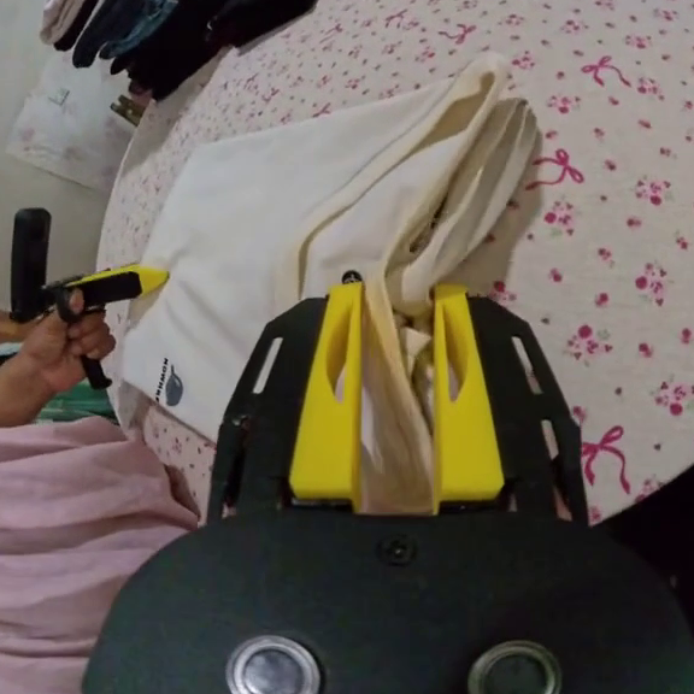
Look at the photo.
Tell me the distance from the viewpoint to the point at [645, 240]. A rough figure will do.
5 inches.
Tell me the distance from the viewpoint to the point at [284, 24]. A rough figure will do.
16 inches.
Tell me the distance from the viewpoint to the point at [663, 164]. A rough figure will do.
5 inches.
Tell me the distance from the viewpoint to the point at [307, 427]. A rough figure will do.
3 inches.
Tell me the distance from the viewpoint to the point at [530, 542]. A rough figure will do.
2 inches.
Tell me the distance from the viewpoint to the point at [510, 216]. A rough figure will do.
7 inches.
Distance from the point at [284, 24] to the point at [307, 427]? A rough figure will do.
26 inches.
